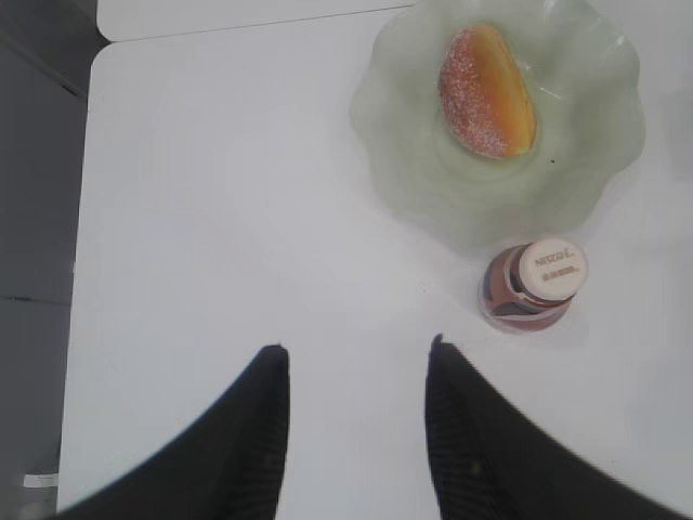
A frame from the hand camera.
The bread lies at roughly 40.3 cm from the camera.
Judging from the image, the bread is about 10.7 cm long.
